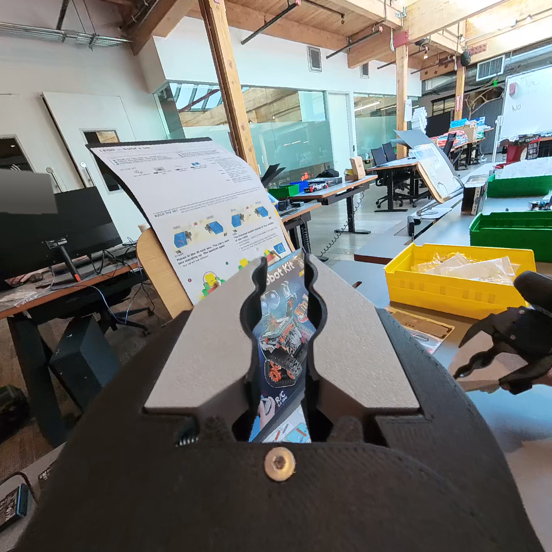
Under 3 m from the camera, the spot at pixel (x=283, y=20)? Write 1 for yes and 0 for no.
0
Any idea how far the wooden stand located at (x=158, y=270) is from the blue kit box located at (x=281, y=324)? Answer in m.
0.24 m.
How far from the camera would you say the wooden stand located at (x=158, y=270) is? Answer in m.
0.46 m.
